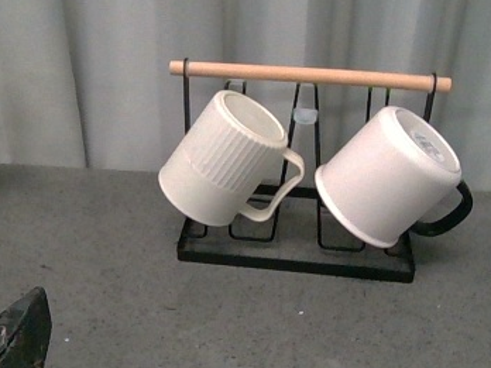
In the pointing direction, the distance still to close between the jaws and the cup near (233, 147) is 33 cm.
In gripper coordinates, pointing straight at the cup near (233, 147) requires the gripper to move down.
